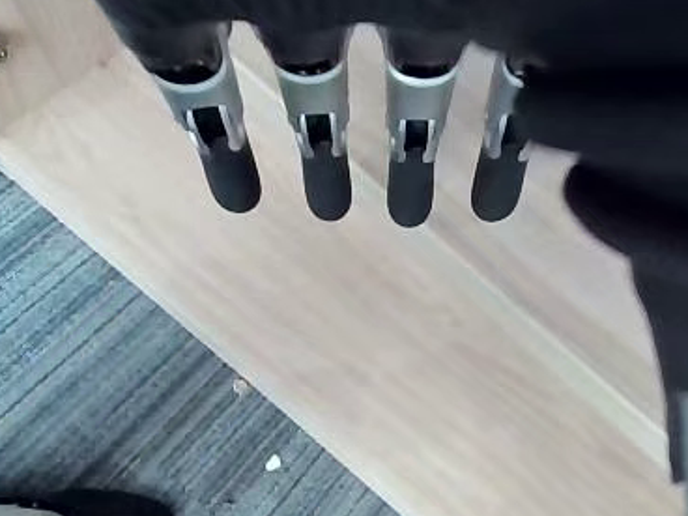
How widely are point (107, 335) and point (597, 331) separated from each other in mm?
544

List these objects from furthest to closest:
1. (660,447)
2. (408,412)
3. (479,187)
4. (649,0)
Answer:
(408,412)
(660,447)
(479,187)
(649,0)

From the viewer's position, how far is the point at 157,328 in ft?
2.040

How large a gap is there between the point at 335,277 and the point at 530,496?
30.4cm

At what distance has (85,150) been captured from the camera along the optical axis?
61.5 cm

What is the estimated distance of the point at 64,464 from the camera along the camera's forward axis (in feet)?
1.830

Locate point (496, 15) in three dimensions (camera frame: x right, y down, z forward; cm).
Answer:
(1.4, -2.2, 5.4)

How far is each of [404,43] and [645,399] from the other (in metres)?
0.136

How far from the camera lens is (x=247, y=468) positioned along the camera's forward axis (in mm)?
581

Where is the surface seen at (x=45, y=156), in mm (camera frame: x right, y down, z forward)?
(-291, -97, 607)

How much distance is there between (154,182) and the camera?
616mm

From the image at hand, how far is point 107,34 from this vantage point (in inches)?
23.75

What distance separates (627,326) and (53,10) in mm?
550

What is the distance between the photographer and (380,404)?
566 mm

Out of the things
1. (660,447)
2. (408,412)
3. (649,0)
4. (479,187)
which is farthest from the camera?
(408,412)

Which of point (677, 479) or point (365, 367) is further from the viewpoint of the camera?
point (365, 367)

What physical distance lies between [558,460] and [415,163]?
52.0 centimetres

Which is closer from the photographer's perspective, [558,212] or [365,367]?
[558,212]

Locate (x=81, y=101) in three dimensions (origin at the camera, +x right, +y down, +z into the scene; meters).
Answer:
(-0.265, -0.156, 0.631)

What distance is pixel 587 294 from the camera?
0.184 meters

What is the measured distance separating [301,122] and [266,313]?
0.456 m

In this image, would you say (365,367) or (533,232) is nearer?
(533,232)

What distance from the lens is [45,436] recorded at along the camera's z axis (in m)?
0.565
